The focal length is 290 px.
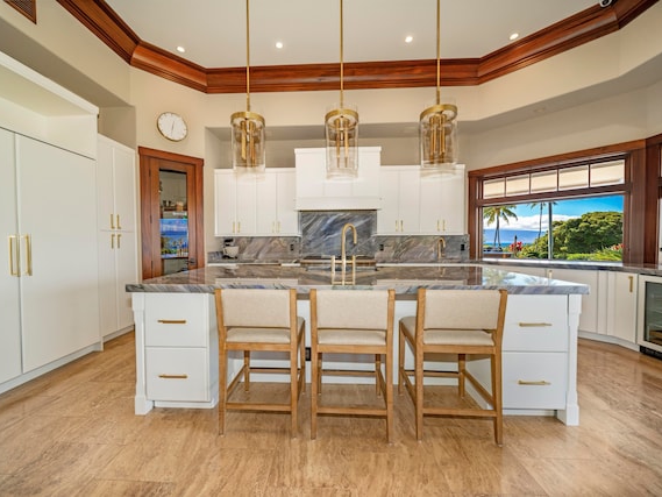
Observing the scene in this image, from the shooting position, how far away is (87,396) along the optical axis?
2028mm

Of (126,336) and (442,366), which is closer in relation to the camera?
(442,366)

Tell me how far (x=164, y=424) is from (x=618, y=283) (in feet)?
14.1

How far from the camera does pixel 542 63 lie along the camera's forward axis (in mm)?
3458

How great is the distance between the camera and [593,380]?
2.41 metres

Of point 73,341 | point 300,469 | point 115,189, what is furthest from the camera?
point 115,189

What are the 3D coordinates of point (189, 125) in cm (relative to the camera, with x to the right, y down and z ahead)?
(-194, -168, 387)

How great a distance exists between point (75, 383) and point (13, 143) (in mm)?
1858

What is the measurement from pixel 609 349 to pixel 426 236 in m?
2.34

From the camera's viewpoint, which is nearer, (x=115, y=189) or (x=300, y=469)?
(x=300, y=469)

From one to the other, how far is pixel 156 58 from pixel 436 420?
15.4 ft

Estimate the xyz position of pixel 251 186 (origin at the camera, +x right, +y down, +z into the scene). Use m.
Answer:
(-1.20, -0.92, 4.29)

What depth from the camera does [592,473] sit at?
1438 millimetres

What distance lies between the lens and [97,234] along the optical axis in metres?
2.81

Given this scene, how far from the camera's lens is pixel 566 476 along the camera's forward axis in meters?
1.41

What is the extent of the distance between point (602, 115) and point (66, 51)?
18.8ft

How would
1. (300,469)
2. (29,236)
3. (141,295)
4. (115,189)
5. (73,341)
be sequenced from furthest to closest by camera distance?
1. (115,189)
2. (73,341)
3. (29,236)
4. (141,295)
5. (300,469)

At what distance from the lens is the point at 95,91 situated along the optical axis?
3080mm

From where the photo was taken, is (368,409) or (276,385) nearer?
(368,409)

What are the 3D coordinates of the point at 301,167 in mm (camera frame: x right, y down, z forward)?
(-426, -1161, 4108)

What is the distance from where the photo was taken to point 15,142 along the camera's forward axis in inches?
80.0

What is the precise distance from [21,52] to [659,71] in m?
5.96

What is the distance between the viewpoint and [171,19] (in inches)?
117
